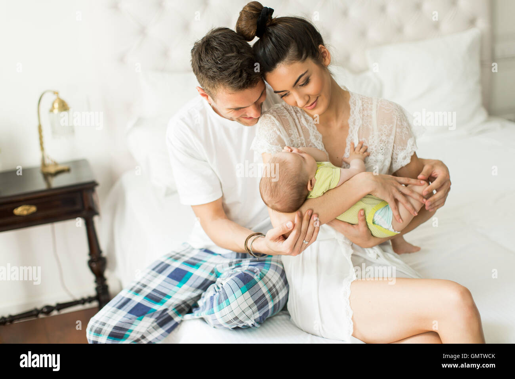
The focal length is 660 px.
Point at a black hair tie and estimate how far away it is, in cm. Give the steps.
Pixel: (263, 21)
Opposite edges: (257, 37), (267, 7)
Size in the image = sqrt((267 - 257)^2 + (37 - 7)^2) = 32 px
Actual size ≈ 7.8 cm
Depth = focal length * actual size / size in the image = 660 * 7.8 / 32 = 160.9 cm
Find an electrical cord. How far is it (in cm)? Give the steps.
Pixel: (58, 263)
Opposite edges: (50, 224), (72, 299)
Size in the image = sqrt((72 - 50)^2 + (299 - 224)^2) = 78 px
Actual size ≈ 29.8 cm
Depth = focal length * actual size / size in the image = 660 * 29.8 / 78 = 252.2 cm
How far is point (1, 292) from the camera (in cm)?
246.3
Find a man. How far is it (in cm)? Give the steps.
Pixel: (220, 208)
Opposite edges: (164, 337), (248, 46)
Size in the image = sqrt((248 - 164)^2 + (337 - 46)^2) = 303 px
Actual size ≈ 81.9 cm
Depth = focal length * actual size / size in the image = 660 * 81.9 / 303 = 178.4 cm
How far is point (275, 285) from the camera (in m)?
1.713
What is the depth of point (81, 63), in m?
2.362
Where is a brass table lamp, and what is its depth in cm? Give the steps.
Pixel: (56, 121)
Opposite edges: (50, 174), (55, 90)
Size in the image = sqrt((55 - 50)^2 + (174 - 90)^2) = 84 px
Actual size ≈ 29.4 cm
Depth = focal length * actual size / size in the image = 660 * 29.4 / 84 = 231.0 cm
